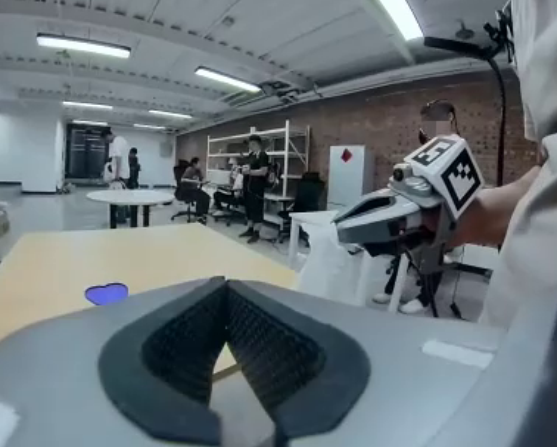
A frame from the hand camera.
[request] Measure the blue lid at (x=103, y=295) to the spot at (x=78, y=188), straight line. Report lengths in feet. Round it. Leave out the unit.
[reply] 24
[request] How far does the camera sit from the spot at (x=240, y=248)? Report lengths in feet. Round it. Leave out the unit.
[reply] 4
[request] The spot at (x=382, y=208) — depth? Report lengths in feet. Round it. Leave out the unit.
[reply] 1
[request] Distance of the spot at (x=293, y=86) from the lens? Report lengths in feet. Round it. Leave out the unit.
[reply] 12
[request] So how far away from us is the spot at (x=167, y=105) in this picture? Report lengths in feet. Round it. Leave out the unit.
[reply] 15
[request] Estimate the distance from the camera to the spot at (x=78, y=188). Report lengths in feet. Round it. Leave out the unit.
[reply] 16
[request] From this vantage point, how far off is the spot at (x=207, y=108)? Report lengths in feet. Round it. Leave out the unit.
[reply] 16
